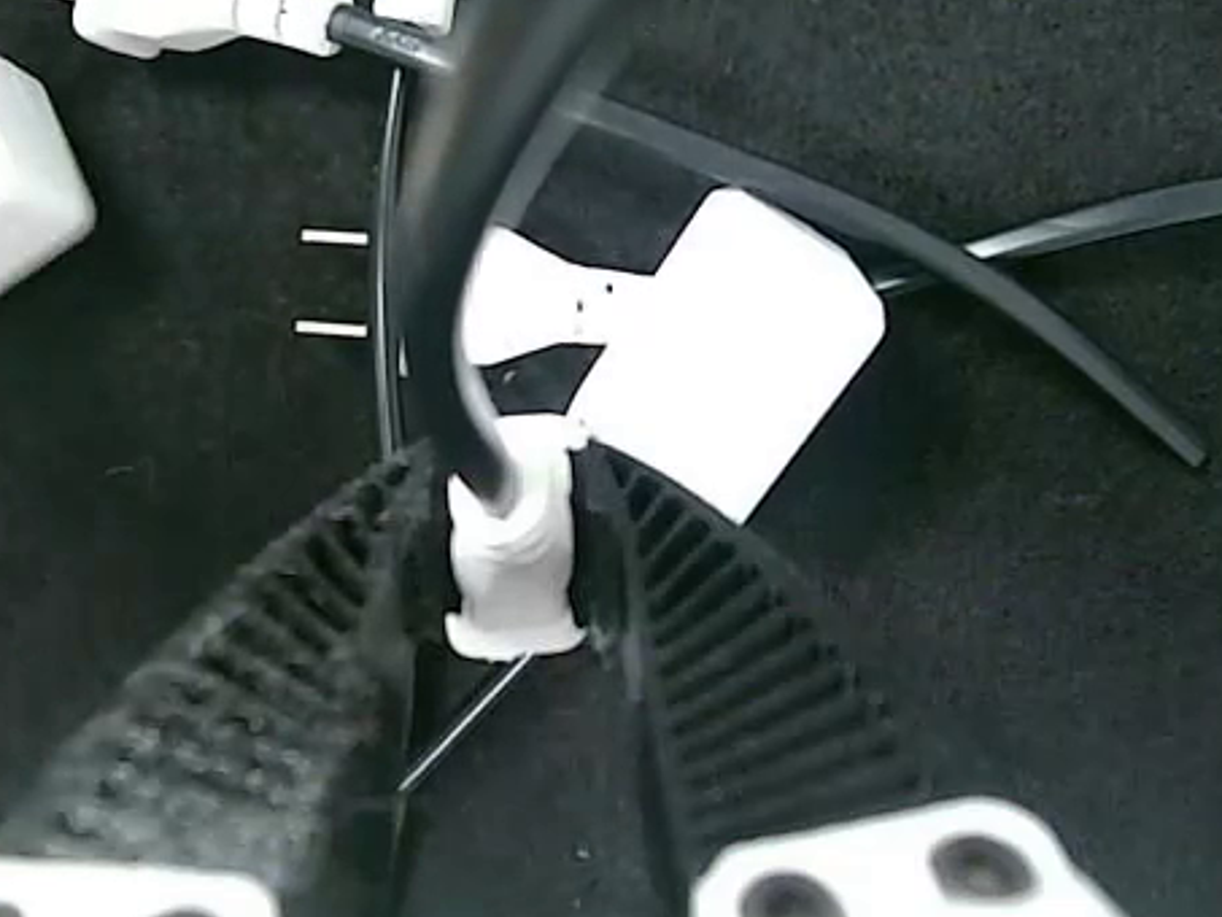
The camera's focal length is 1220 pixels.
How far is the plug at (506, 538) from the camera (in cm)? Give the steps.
Real span ≈ 1.2 cm
Endpoints: (448, 543), (572, 534)
Span in pixels = √((572 − 448)² + (543 − 534)²) = 124 px
Distance = focal length × real span ÷ span in pixels = 1220 × 1.2 ÷ 124 = 11.8 cm
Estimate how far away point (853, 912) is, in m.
0.075
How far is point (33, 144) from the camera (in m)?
0.164
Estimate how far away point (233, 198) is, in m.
0.180
